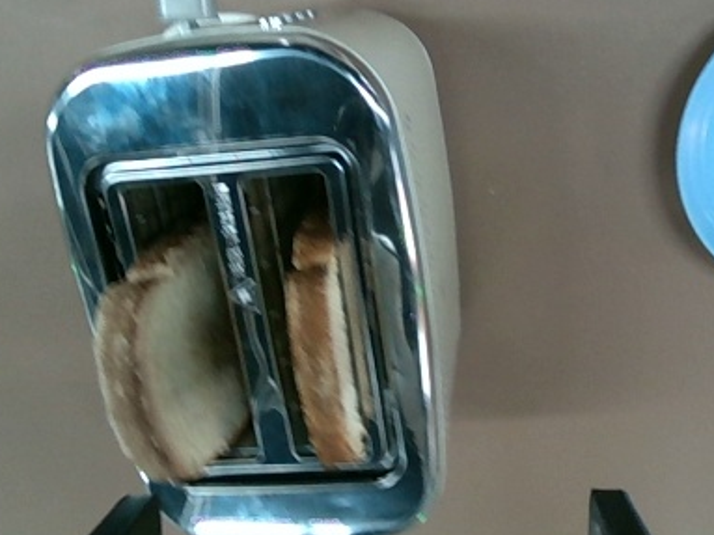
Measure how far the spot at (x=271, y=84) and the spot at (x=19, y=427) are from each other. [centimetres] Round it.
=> 45 centimetres
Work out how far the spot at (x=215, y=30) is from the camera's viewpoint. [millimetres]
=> 289 millimetres
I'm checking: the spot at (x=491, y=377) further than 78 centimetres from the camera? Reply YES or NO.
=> NO
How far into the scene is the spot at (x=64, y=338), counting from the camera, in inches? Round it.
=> 22 inches
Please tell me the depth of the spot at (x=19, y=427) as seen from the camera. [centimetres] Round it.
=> 61 centimetres
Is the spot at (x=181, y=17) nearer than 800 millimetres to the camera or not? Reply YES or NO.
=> YES
